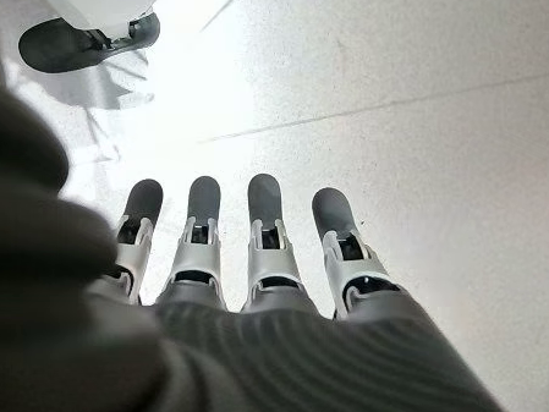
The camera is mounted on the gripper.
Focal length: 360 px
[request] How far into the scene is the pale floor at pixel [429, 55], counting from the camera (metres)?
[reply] 0.598
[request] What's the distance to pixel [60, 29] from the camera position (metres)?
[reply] 0.391
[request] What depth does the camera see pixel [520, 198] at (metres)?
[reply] 0.717
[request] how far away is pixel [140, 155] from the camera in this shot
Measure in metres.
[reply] 0.497
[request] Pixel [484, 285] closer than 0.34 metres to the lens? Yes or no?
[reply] no
